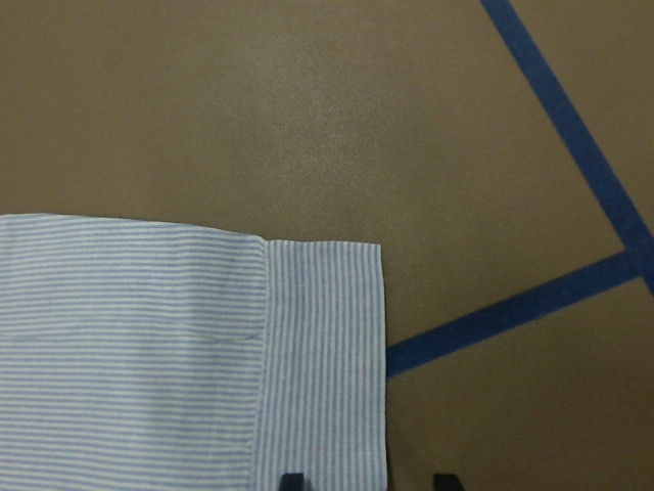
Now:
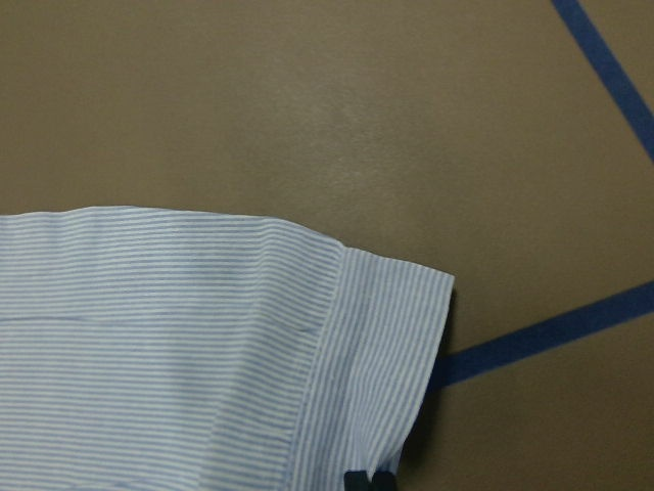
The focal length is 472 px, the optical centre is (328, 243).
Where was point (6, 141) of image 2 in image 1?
out of view
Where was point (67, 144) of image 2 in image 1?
out of view
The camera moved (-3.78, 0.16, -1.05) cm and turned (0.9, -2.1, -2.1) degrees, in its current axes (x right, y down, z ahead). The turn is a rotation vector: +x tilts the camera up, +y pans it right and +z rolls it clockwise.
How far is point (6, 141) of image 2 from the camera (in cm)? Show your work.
Match in image 1: out of view, so can't triangulate
Depth by eye ≈ 25.2 cm
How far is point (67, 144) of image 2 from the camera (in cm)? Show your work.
Match in image 1: out of view, so can't triangulate
Depth by eye ≈ 24.3 cm
